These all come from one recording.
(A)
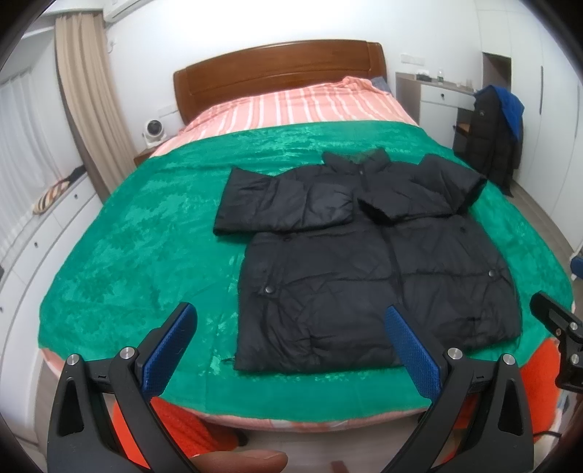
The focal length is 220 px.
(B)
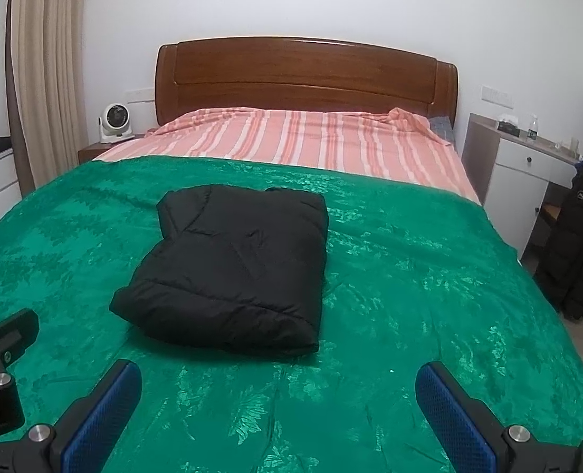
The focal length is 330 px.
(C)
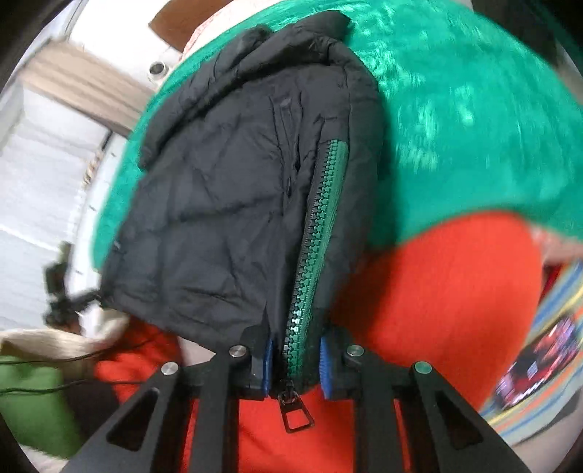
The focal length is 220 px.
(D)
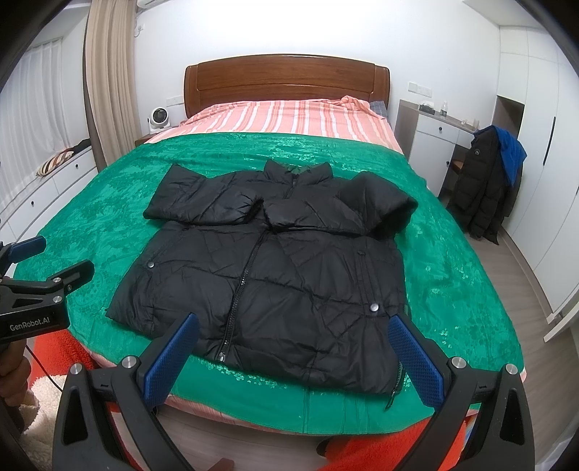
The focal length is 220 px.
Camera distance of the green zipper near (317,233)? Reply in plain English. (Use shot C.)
Roughly 9.2 cm.
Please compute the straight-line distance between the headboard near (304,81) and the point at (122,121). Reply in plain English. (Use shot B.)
approx 125.9 cm
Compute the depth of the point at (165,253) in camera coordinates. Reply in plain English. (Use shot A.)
Roughly 49.5 cm from the viewpoint.
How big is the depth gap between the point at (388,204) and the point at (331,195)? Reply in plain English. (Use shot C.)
4.2 cm farther.
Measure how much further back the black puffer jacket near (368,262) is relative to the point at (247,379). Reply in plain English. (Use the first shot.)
About 6.8 cm further away.
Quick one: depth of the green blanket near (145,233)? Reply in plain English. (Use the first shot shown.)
56.8 cm or so.
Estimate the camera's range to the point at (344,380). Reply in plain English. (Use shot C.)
Close to 6.3 cm.
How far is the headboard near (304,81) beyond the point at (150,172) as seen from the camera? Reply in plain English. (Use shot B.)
by 59.3 cm
